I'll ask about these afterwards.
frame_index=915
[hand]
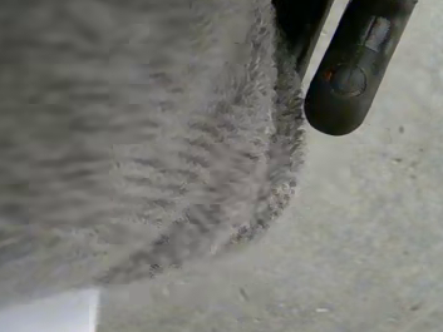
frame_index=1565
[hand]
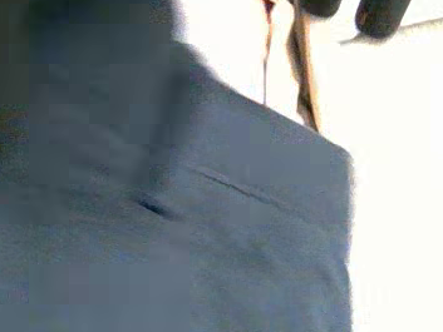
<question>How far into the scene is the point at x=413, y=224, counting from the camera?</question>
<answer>About 68.1 centimetres</answer>
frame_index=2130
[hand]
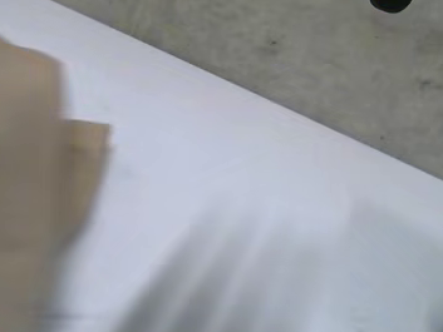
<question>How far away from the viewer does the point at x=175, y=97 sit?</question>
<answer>About 58.9 centimetres</answer>
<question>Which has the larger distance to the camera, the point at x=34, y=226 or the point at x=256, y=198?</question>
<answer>The point at x=256, y=198</answer>
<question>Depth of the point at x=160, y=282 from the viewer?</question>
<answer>About 31.9 centimetres</answer>
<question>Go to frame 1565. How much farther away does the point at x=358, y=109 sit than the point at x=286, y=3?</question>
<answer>About 32.6 centimetres</answer>
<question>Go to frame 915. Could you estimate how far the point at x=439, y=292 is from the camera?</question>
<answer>About 69.5 centimetres</answer>
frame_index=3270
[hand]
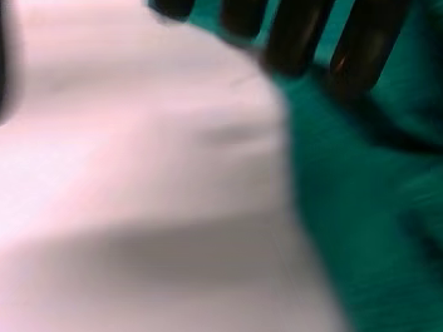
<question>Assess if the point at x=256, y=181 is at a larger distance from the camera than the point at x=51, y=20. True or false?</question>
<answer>False</answer>
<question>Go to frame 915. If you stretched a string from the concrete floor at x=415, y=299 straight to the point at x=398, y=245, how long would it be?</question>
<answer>About 9.9 centimetres</answer>
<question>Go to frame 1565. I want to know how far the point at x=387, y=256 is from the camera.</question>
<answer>About 67.4 centimetres</answer>
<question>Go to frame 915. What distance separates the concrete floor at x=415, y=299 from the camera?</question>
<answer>About 69.5 centimetres</answer>
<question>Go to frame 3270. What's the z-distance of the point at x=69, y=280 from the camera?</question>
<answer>About 21.9 centimetres</answer>
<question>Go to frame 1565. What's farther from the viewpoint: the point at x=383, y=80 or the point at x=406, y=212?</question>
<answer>The point at x=383, y=80</answer>
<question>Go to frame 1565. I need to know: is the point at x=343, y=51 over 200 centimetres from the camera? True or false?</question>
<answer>False</answer>
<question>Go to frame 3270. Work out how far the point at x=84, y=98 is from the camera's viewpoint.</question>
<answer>About 27.2 centimetres</answer>
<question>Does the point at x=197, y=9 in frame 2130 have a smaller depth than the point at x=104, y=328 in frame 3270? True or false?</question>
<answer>False</answer>
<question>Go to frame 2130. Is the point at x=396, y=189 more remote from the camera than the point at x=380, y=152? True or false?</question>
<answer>False</answer>
